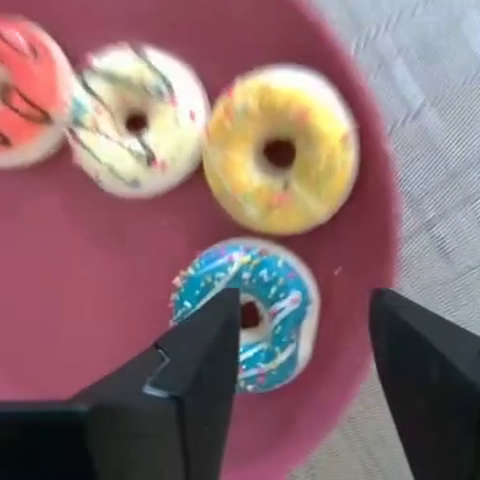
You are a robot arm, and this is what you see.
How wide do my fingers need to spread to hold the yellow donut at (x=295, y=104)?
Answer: Roughly 47mm
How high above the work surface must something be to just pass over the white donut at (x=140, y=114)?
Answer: Roughly 23mm
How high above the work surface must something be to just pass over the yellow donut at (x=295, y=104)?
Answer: Roughly 29mm
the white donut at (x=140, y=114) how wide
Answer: Roughly 44mm
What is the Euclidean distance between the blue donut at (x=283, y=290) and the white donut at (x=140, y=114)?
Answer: Roughly 73mm
